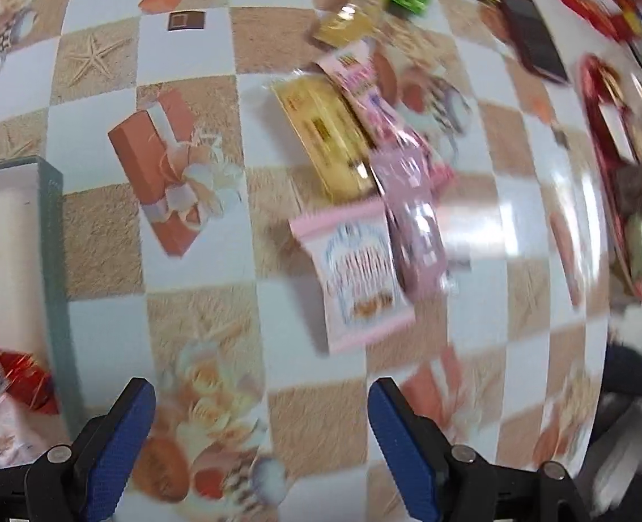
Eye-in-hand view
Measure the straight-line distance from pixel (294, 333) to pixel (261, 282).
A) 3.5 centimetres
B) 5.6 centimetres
A) 3.5 centimetres
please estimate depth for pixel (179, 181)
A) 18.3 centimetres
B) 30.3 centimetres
A) 18.3 centimetres
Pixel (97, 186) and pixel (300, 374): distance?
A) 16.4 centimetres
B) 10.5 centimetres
A) 16.4 centimetres
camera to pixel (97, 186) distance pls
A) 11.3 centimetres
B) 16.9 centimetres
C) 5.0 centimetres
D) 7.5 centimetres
B) 16.9 centimetres
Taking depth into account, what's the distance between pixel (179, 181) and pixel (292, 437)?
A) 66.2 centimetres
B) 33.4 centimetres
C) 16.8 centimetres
C) 16.8 centimetres
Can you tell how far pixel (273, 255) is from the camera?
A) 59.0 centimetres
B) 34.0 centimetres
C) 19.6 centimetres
C) 19.6 centimetres
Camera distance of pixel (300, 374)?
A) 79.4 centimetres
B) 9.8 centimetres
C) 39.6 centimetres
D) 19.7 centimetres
D) 19.7 centimetres
